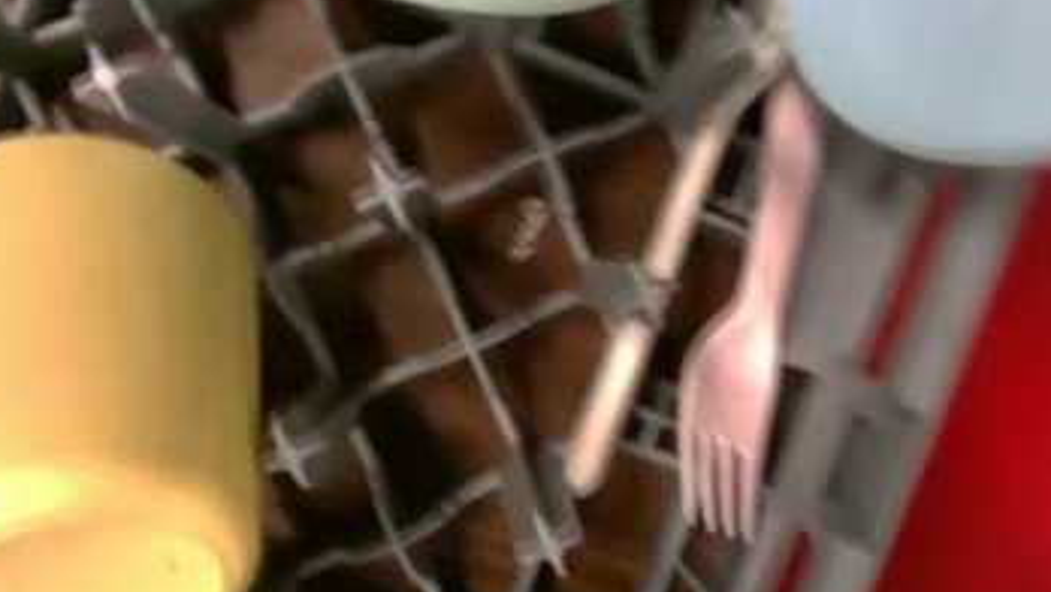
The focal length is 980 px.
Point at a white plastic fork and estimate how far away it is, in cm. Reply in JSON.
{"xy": [732, 382], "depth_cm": 24.1}
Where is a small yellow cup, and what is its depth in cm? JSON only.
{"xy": [61, 427], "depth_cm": 15.2}
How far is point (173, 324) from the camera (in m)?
0.18
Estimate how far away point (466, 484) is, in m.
0.28
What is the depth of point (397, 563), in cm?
27.2
